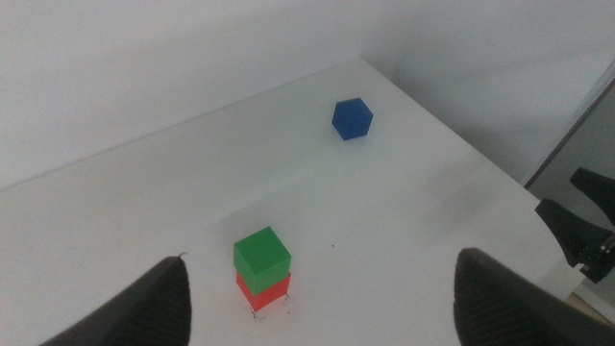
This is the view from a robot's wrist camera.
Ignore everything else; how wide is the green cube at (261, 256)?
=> 6.4cm
